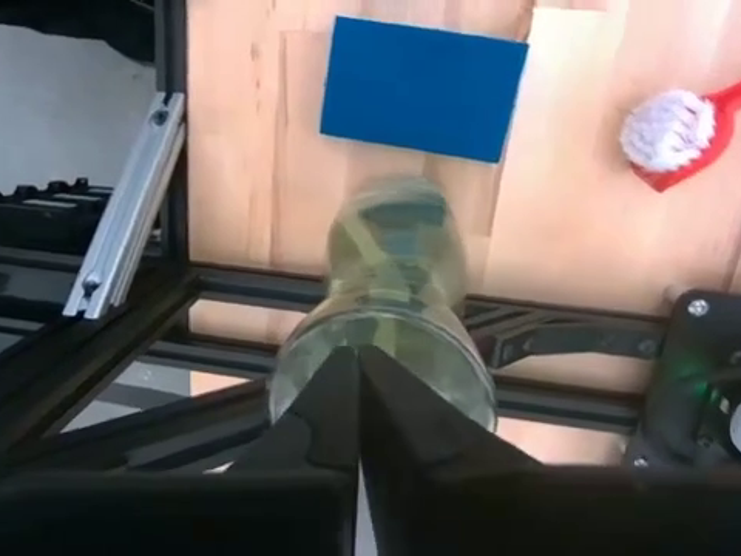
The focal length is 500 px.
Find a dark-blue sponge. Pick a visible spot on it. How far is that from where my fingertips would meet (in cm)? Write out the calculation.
Where the fingertips would meet: at (358, 366), depth ≈ 10.9 cm
Dark-blue sponge: at (422, 91), depth ≈ 27.7 cm
Ahead = object depth - fingertip depth = 27.7 - 10.9 = 16.8 cm
Right of the fingertips ≈ 5.2 cm
Down from the fingertips ≈ -12.3 cm
Straight-line distance = √(ahead² + right² + down²) = √(16.8² + 5.2² + (-12.3)²) = 21.5 cm
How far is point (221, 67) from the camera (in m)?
0.304
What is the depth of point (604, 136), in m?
0.278
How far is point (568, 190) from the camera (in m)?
0.290
